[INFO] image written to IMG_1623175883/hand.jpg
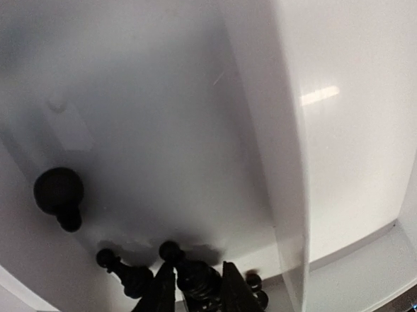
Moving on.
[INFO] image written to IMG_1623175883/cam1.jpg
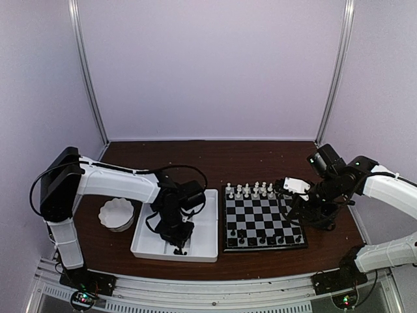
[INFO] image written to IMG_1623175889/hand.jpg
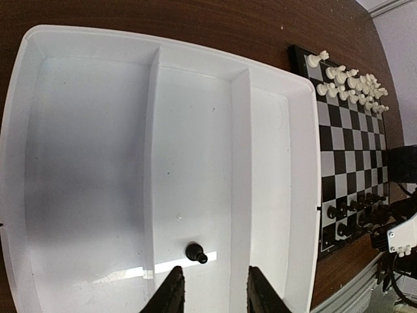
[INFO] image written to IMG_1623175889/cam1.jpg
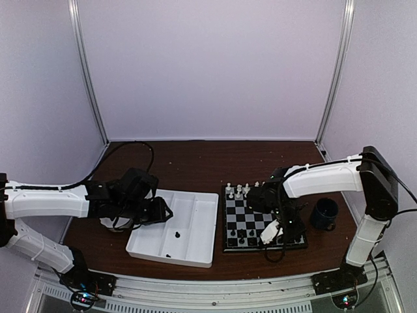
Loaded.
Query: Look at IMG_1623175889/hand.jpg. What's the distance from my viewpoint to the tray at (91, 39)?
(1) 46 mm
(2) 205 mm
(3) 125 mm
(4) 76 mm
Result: (3) 125 mm
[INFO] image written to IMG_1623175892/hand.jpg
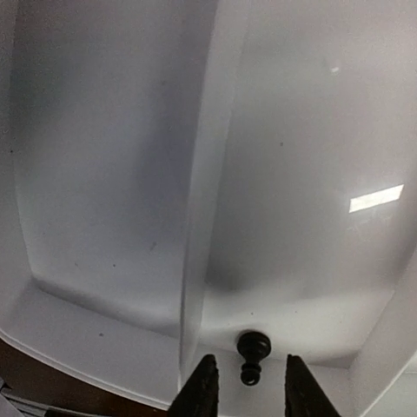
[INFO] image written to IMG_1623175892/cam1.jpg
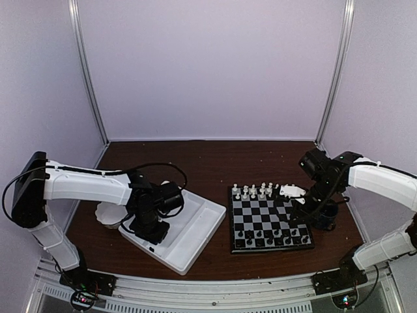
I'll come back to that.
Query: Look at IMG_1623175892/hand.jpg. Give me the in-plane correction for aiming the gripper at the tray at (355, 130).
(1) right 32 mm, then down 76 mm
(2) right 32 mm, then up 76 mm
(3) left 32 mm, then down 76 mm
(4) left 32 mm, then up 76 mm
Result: (2) right 32 mm, then up 76 mm
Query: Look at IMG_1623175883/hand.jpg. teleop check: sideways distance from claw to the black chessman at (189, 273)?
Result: left 4 mm
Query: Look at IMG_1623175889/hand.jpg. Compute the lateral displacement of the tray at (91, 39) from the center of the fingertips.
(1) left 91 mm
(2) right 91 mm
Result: (1) left 91 mm
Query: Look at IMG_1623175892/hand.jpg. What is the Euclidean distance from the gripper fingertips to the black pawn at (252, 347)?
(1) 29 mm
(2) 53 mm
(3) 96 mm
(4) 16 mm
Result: (1) 29 mm
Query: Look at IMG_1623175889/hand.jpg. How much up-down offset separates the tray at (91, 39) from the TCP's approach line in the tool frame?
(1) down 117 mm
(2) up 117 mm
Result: (2) up 117 mm
